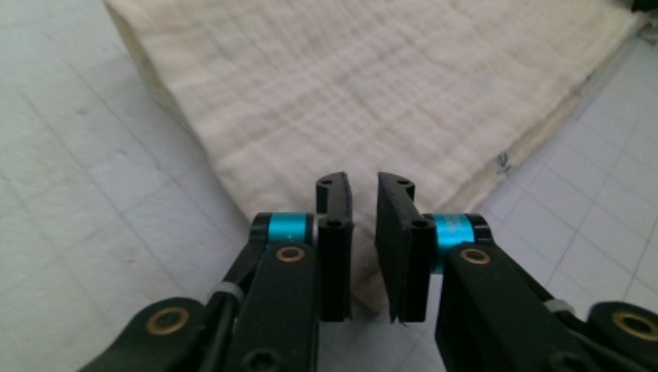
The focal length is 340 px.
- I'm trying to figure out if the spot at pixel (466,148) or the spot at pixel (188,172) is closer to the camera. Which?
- the spot at pixel (188,172)
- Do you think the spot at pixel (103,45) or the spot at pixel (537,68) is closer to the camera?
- the spot at pixel (103,45)
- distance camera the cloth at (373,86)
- 0.159 m
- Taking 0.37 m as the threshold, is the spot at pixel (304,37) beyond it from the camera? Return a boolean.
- false
